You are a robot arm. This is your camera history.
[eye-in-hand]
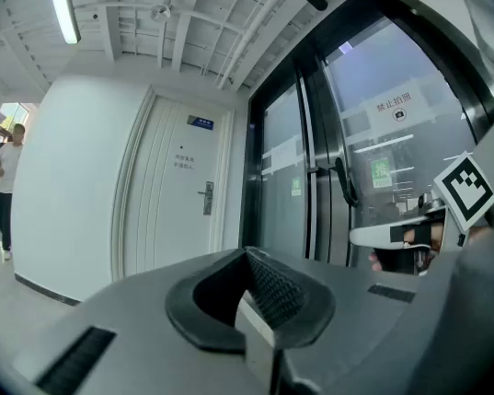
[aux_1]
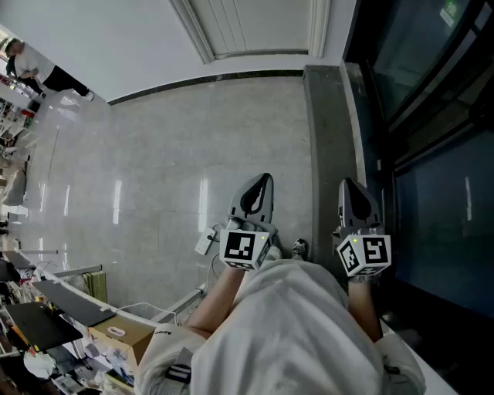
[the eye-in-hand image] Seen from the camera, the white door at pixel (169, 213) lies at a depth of 1.188 m.
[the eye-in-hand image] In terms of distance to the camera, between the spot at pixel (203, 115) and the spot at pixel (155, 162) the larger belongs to the spot at pixel (203, 115).
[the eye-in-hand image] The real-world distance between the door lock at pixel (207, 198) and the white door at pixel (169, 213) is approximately 0.387 m.
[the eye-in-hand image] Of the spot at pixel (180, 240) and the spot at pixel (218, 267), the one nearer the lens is the spot at pixel (218, 267).
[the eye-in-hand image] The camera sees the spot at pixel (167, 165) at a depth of 1.190 m.
